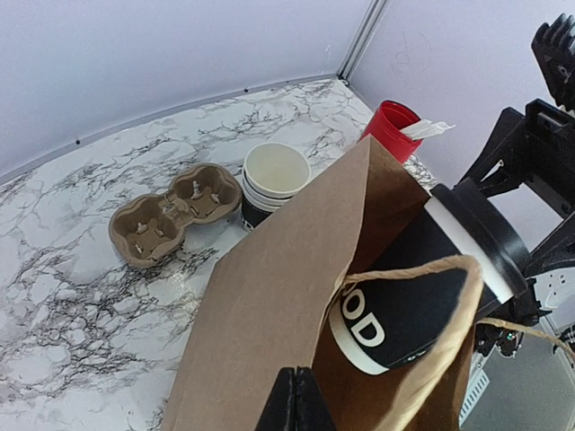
camera depth of the cup at pixel x=422, y=292: 154mm
point x=473, y=72 camera depth: 568mm
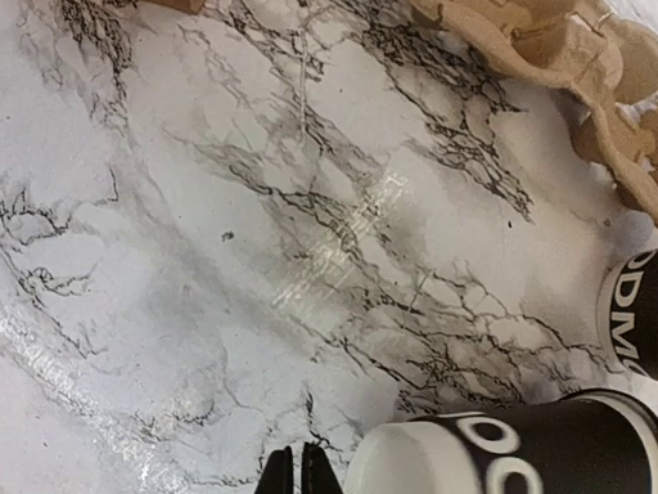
camera depth of the coffee cup at pixel x=535, y=485: 99mm
point x=109, y=398 camera depth: 166mm
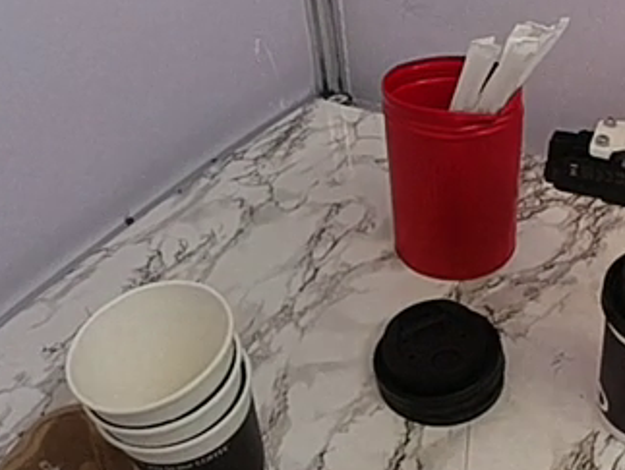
camera depth of point x=420, y=221: 509mm
point x=451, y=310 camera depth: 441mm
